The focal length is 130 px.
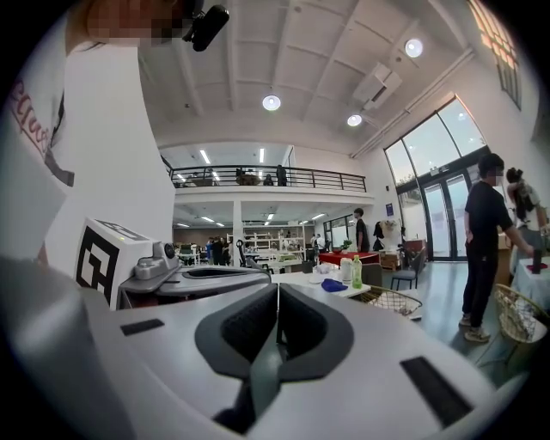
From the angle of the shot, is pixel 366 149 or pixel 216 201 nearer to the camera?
pixel 216 201

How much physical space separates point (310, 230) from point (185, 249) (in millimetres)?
6478

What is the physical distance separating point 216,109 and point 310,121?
364.7 centimetres

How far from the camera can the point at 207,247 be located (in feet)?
15.540

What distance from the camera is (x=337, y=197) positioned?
4.396 metres

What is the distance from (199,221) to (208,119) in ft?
14.627

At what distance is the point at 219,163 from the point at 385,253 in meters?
7.362

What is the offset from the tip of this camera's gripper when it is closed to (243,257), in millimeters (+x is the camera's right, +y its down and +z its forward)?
(-763, 787, 2663)

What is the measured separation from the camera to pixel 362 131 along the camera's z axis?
421.3cm

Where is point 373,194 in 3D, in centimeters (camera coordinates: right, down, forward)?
(387.1, -102.4, 451.9)

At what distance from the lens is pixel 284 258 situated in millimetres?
4659

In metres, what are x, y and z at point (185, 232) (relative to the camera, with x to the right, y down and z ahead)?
(-4.842, 0.661, 5.879)

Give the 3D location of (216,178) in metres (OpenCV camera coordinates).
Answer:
(-2.128, -1.445, 4.141)

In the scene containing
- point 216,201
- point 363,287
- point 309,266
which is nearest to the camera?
point 363,287

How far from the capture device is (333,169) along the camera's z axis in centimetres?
470.9

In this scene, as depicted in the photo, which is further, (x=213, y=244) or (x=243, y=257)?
(x=213, y=244)

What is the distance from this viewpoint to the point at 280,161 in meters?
5.828

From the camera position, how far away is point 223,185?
4.161 meters

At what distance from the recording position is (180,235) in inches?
228.83

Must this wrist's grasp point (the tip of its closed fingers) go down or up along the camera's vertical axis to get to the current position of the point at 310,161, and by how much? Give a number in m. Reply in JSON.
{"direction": "up", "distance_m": 2.272}

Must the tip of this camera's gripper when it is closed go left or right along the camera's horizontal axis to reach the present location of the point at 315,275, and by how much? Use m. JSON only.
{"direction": "right", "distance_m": 0.362}

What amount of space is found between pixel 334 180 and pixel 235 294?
531.1 cm

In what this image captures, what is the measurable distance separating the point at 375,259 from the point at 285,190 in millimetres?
3028

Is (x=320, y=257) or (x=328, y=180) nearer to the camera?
(x=320, y=257)

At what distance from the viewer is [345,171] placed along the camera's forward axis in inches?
188.50

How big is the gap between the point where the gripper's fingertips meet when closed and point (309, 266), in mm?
1269

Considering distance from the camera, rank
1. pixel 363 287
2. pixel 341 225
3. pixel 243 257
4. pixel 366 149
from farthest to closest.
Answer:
pixel 341 225 → pixel 366 149 → pixel 243 257 → pixel 363 287
